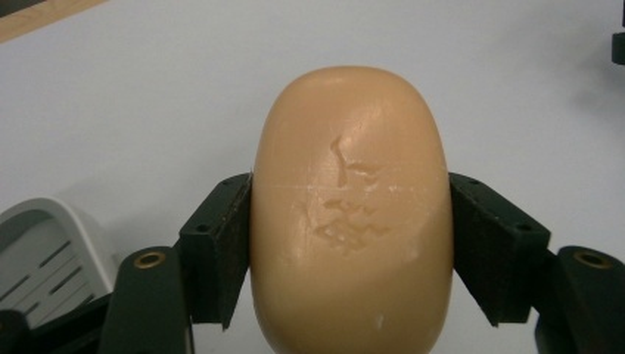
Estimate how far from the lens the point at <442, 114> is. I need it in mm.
248mm

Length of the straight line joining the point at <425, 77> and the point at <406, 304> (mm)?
234mm

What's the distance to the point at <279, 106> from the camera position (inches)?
3.5in

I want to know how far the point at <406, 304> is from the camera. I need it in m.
0.073m

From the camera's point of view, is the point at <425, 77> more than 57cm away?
no

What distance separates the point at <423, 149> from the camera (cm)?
8.2cm

